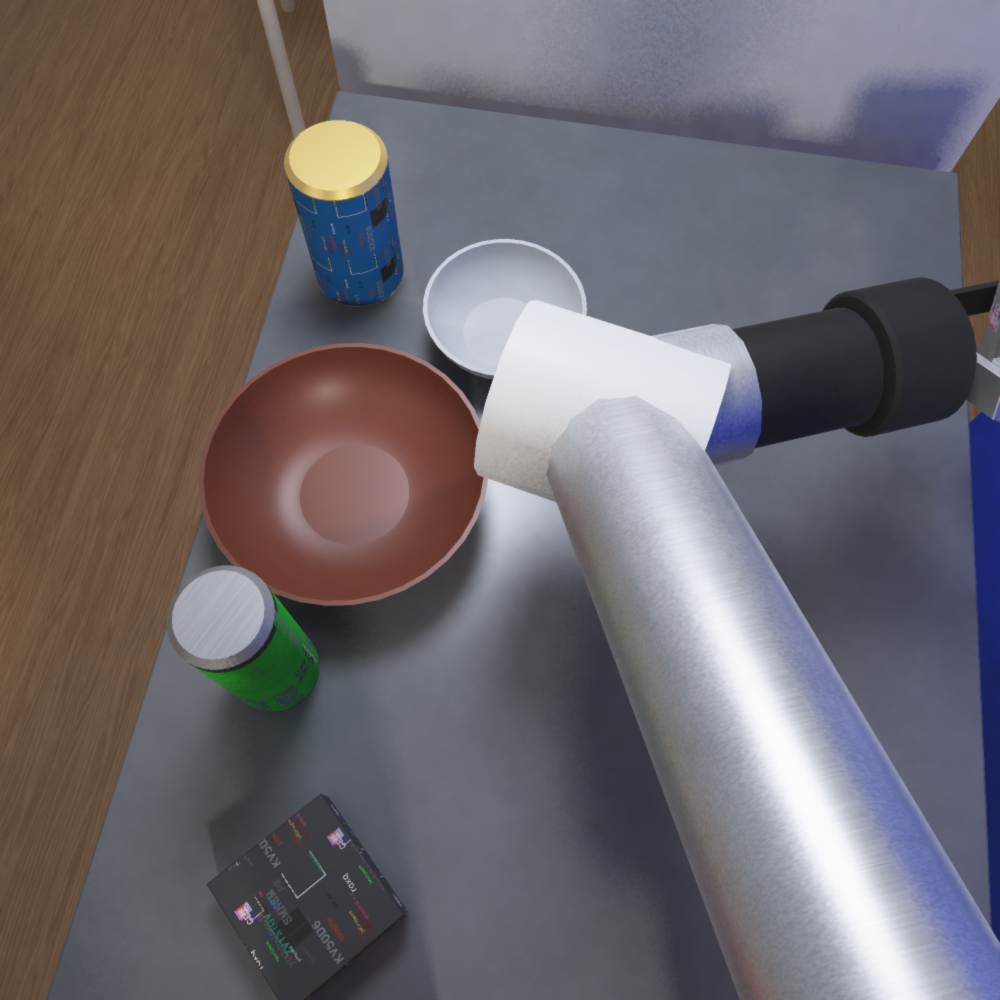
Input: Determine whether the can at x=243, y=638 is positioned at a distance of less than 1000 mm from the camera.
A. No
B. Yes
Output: B
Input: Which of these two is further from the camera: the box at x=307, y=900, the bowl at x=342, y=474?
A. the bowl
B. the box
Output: A
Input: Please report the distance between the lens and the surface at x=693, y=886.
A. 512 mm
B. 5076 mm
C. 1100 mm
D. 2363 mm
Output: A
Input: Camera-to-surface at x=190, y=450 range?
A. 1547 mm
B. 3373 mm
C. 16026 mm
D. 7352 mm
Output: A
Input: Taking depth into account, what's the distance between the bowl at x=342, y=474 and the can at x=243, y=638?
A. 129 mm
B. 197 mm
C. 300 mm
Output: B
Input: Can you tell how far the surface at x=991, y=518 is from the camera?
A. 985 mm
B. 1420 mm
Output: A
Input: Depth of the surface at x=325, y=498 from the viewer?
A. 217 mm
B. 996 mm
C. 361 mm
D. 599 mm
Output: D
